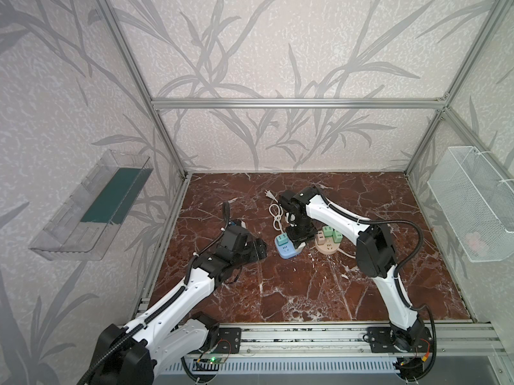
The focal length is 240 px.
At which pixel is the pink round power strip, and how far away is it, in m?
(330, 246), 0.939 m
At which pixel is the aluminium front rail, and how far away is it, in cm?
(464, 339), 76.9 cm
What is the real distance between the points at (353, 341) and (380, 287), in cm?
27.3
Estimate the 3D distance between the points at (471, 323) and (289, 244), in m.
0.689
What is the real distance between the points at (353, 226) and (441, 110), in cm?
75.3
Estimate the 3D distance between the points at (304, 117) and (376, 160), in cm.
47.3
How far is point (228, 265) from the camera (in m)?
0.598
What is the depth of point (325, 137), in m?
1.131
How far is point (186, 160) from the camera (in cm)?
122.0
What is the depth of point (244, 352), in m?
0.739
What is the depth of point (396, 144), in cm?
116.6
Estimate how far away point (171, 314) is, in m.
0.461
